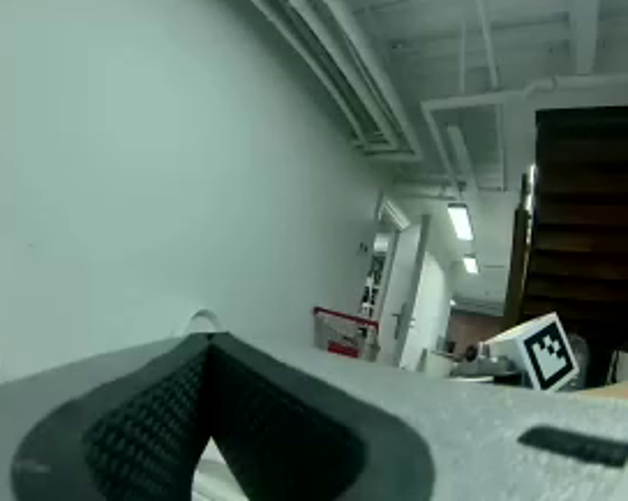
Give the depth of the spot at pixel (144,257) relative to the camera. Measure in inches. 52.0 in
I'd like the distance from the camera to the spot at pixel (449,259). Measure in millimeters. 5002 mm
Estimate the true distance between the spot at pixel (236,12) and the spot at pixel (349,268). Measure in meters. 2.189 m
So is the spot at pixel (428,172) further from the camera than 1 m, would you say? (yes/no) yes
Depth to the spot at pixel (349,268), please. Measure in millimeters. 3078 mm
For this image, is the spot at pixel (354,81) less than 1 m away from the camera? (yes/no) no
